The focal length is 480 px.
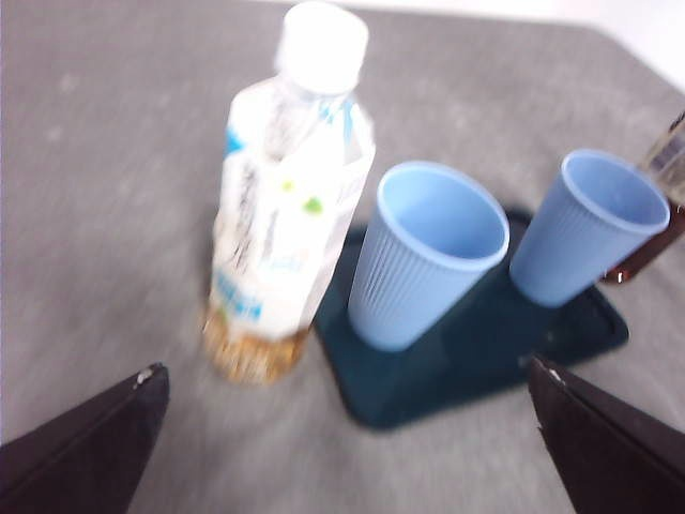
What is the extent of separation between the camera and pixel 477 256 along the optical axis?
299 mm

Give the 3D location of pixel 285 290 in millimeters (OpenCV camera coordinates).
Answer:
(-32, 16, 234)

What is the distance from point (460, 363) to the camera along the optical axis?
13.75 inches

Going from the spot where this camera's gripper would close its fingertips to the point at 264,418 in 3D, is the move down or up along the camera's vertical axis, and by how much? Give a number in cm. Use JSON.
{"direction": "down", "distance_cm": 6.6}

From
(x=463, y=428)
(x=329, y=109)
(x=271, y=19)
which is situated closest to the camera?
(x=329, y=109)

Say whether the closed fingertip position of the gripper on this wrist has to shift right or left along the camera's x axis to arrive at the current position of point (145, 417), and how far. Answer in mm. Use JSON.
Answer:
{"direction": "left", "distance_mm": 47}

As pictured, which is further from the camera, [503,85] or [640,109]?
[640,109]

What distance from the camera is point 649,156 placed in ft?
1.304

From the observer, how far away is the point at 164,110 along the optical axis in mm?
438

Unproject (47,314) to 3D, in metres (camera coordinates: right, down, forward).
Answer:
(-0.181, 0.034, 0.292)

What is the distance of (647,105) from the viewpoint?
77.5 cm

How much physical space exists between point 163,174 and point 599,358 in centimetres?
38.1

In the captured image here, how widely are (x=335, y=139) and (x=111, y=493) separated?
136mm

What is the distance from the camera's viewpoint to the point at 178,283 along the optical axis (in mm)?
330

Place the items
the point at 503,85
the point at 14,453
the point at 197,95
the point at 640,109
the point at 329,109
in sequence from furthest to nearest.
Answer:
1. the point at 640,109
2. the point at 503,85
3. the point at 197,95
4. the point at 329,109
5. the point at 14,453

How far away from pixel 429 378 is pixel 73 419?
0.880 feet

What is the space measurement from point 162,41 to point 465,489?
497 mm

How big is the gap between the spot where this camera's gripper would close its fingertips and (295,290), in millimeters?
117

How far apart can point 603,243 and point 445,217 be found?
0.118 m

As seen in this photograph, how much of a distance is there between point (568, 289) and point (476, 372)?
113 millimetres

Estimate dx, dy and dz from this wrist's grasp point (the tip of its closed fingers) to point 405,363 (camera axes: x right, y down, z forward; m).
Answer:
(0.037, 0.043, 0.212)

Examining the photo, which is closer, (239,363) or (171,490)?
(171,490)

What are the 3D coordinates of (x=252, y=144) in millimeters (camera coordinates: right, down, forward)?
(-37, -43, 185)

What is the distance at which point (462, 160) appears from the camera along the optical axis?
0.530 meters

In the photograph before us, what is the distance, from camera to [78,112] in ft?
1.329

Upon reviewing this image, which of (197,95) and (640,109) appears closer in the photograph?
(197,95)

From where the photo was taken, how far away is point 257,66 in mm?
527
